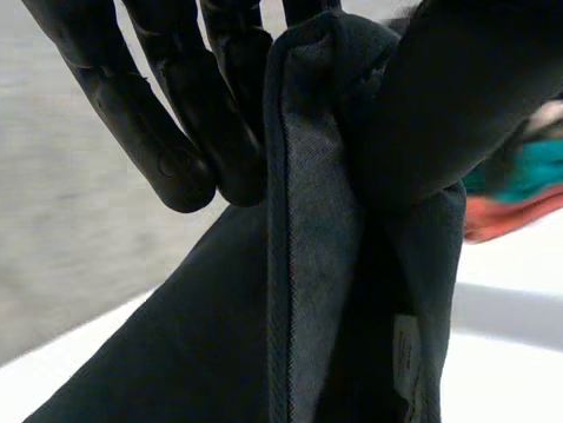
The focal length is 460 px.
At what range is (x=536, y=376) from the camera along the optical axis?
45.9 centimetres

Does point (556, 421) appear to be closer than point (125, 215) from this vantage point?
Yes

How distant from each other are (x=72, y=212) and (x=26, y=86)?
0.165 m

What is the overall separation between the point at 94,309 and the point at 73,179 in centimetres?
17.8

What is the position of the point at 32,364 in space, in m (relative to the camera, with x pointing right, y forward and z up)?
(-0.297, 0.559, -0.183)

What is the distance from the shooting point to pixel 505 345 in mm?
508

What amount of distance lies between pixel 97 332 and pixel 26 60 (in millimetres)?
350

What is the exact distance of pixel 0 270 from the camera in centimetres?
56.5

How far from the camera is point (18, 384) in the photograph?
20.75 inches

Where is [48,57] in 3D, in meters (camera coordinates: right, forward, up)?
(-0.292, 0.587, 0.194)

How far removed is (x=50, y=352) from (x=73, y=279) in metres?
0.095

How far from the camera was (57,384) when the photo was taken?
1.700ft

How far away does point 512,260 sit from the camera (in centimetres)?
68.6

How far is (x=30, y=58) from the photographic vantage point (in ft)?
1.883

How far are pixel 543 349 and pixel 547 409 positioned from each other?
9.0 cm

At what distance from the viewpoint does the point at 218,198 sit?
0.755 meters

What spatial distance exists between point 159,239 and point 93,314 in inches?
5.35

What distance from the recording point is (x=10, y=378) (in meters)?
0.539

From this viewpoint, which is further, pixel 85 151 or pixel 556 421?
pixel 85 151

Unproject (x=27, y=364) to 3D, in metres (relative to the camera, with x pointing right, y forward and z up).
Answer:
(-0.304, 0.560, -0.184)
